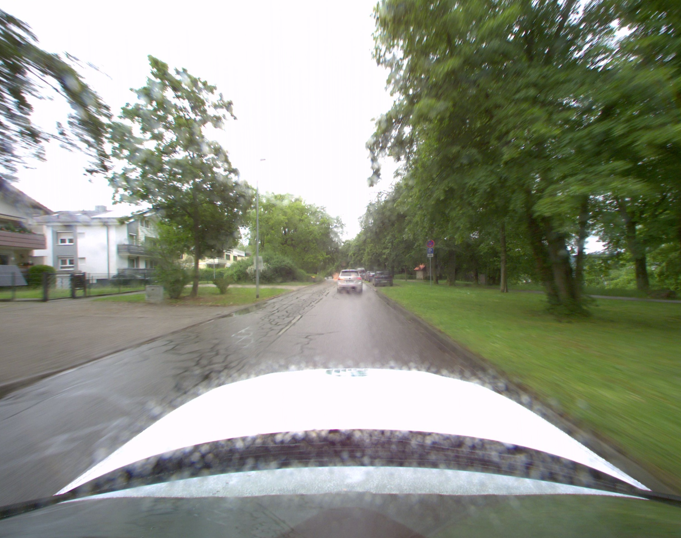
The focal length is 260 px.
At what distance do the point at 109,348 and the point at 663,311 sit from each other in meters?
18.5

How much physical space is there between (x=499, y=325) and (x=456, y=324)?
1.01 m

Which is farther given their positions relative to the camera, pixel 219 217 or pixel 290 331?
pixel 219 217

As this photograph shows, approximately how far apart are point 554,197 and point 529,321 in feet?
10.7

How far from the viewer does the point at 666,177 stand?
234 inches

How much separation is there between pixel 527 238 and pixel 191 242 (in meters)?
16.8

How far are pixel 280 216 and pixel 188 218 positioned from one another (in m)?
22.9

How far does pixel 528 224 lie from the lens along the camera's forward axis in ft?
27.9

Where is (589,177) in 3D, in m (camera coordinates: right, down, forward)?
(5.21, -1.90, 5.49)

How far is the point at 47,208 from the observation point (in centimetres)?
2419

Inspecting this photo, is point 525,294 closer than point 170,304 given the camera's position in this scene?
No

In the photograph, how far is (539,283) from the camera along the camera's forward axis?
8605mm

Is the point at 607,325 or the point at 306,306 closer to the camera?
the point at 607,325

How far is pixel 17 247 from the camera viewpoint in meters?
21.7

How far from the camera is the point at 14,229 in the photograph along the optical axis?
2160 cm

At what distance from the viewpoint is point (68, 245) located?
29746 millimetres

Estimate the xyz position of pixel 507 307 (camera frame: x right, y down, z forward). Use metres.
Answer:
(6.43, 1.48, 10.11)

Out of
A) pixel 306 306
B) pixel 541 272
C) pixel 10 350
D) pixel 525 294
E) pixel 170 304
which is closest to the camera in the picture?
pixel 10 350

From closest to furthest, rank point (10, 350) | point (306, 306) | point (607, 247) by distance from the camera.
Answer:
point (10, 350) → point (306, 306) → point (607, 247)

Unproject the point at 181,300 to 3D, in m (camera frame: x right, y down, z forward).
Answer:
(-8.53, 1.67, 14.31)

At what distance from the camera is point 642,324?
7308 millimetres

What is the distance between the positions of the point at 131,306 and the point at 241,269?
21006 millimetres

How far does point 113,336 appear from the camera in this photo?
693 centimetres
